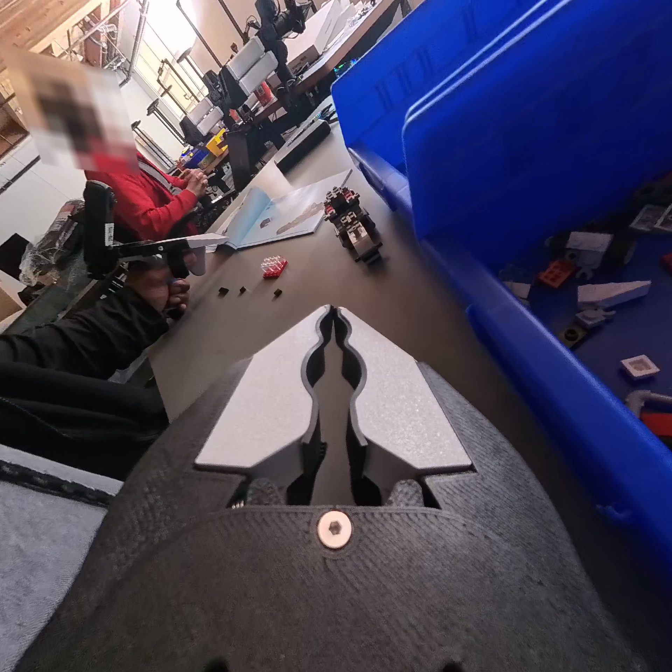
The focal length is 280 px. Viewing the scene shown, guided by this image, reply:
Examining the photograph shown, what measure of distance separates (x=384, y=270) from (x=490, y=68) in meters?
0.141

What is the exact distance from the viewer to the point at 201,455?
0.066 metres

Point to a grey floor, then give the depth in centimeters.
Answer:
(40, 527), 15.5 centimeters

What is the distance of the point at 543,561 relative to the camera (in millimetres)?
51

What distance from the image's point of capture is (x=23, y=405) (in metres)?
0.262

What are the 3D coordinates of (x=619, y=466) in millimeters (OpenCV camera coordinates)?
(71, 33, 70)

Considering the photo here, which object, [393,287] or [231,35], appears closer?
[393,287]

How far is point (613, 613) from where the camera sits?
0.293 ft

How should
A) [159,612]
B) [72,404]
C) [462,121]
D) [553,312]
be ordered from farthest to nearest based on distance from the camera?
1. [72,404]
2. [553,312]
3. [462,121]
4. [159,612]

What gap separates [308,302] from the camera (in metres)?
0.280

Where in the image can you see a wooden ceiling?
(40, 18)

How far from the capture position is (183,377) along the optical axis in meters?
0.341

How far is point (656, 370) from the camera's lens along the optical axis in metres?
0.108

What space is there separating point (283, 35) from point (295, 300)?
58.36 inches

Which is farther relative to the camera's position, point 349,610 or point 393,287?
point 393,287

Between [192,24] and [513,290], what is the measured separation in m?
5.821

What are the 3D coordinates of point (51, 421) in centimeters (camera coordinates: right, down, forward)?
(-26.9, 8.1, 26.8)

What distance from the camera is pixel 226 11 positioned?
129.89 inches

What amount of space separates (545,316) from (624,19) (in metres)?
0.117
